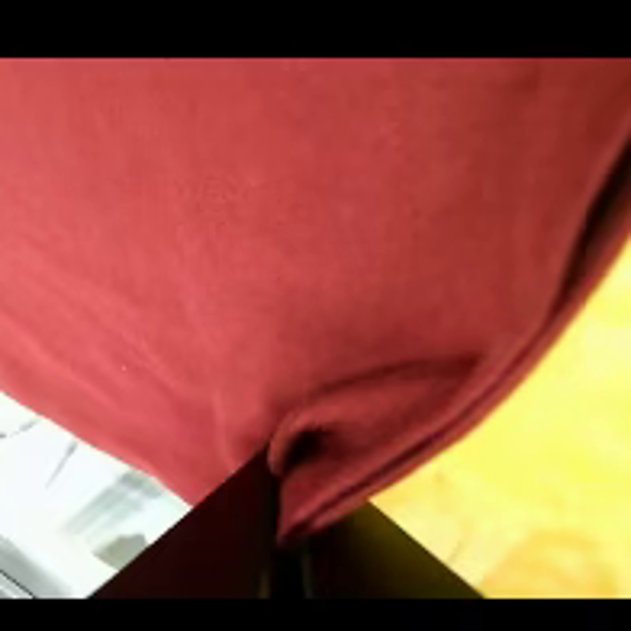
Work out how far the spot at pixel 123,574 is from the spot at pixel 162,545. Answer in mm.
10
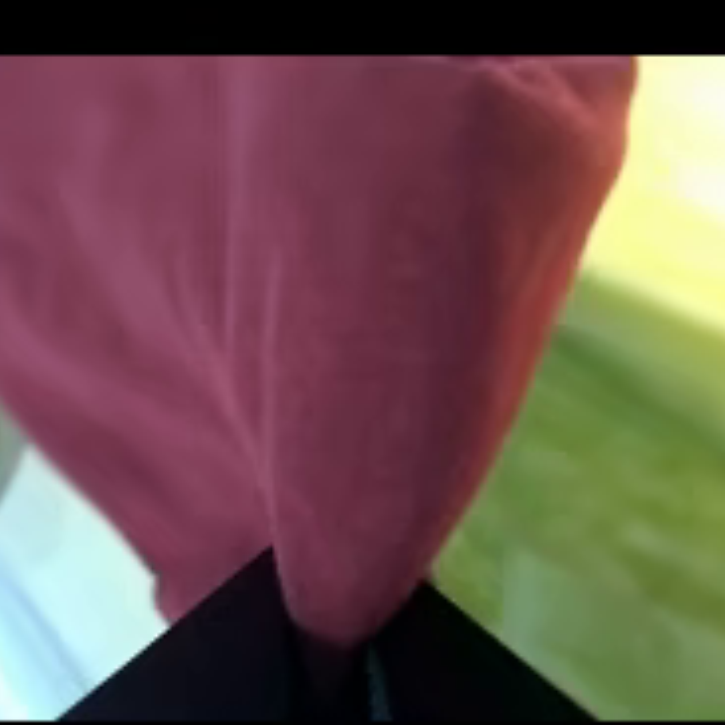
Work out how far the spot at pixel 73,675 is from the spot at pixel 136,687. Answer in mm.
402
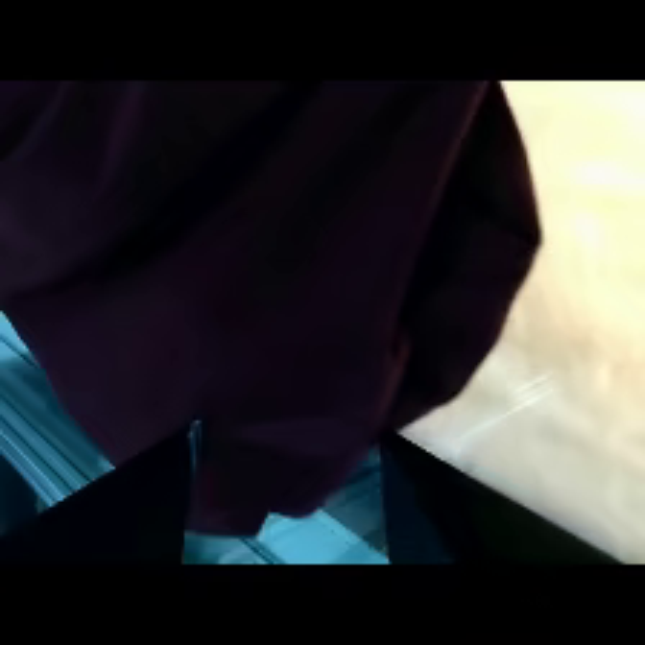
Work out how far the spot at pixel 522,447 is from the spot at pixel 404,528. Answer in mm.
61
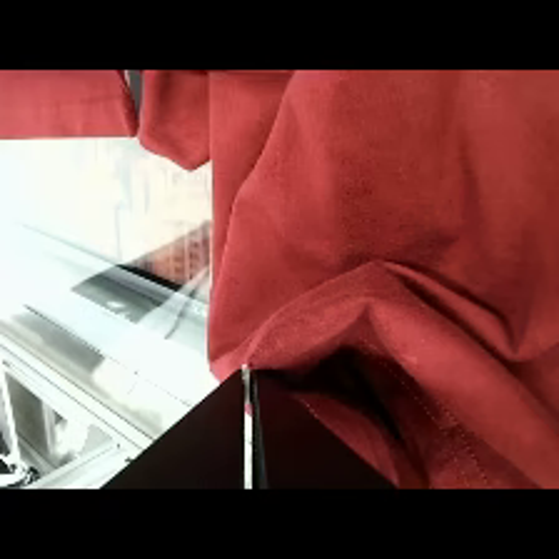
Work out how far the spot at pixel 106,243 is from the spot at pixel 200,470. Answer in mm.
345
